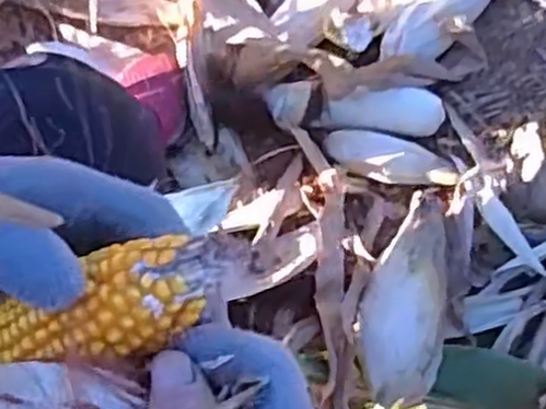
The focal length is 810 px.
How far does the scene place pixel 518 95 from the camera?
920mm

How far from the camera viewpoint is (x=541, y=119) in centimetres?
90.6

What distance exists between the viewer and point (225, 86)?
885 millimetres

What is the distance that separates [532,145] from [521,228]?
95mm

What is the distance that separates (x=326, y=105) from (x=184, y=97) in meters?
0.149

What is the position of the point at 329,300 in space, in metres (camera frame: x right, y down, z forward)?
(0.056, 0.095, 0.799)

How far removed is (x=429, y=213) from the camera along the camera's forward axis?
0.831 meters

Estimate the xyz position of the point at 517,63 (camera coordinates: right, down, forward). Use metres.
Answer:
(0.270, -0.154, 0.932)

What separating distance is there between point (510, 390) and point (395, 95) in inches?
12.71

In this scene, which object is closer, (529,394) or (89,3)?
(529,394)

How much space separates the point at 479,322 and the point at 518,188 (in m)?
0.148

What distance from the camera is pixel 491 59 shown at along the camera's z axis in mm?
930

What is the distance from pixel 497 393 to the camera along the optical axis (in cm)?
77.9

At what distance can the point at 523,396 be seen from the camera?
77.6 cm

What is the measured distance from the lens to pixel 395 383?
0.741m

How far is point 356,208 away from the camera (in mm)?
888

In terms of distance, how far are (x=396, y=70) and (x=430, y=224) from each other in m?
0.167

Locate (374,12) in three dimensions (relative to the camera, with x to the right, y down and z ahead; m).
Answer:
(0.110, -0.207, 0.916)

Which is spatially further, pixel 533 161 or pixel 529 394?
pixel 533 161

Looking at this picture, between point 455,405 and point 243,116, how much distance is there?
1.241ft
